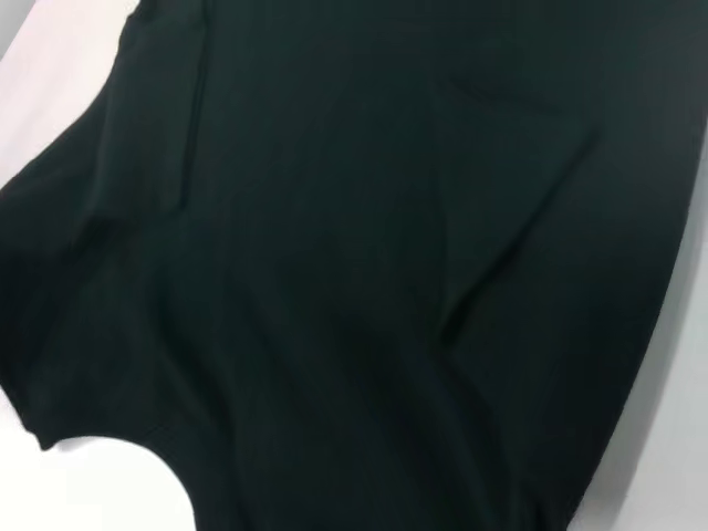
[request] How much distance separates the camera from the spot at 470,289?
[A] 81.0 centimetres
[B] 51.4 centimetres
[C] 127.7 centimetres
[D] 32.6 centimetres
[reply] D
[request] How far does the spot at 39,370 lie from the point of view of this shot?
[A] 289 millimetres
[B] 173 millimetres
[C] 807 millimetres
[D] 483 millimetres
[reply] D
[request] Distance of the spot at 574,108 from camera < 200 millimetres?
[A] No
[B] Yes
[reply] A
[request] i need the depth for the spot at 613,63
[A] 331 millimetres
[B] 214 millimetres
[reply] A
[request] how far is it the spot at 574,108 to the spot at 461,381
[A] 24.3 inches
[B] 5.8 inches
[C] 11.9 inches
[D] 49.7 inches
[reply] B
